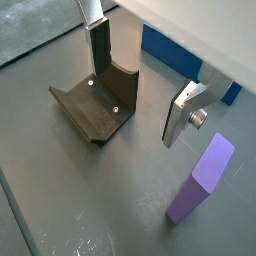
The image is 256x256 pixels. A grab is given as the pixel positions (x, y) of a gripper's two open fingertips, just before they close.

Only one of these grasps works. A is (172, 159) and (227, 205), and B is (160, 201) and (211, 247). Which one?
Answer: A

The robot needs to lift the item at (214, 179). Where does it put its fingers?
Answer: [[184, 160], [218, 195]]

